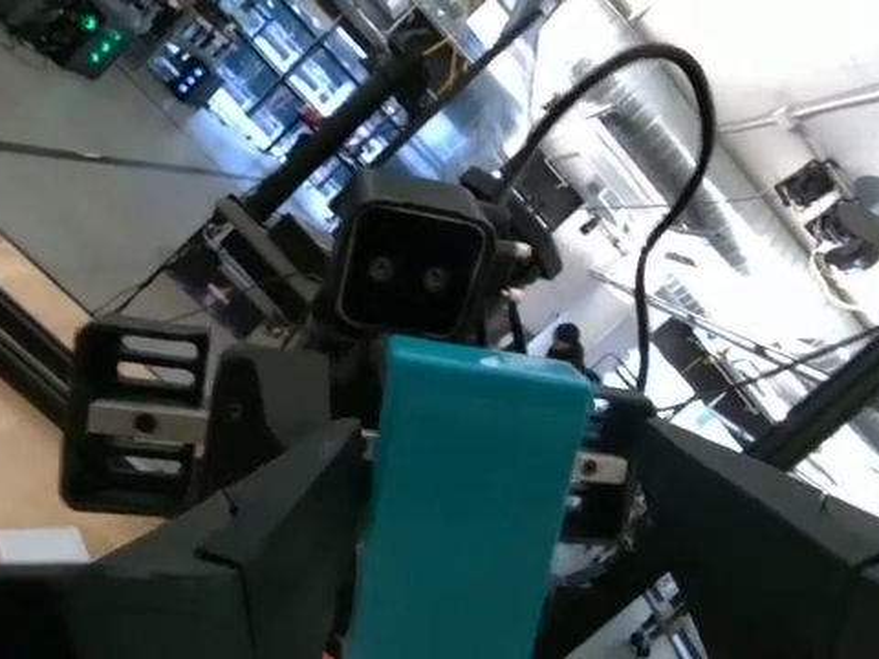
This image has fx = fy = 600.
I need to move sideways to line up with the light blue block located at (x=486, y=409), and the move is 4 mm to the left.
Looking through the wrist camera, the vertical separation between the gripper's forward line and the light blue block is 15 mm up.
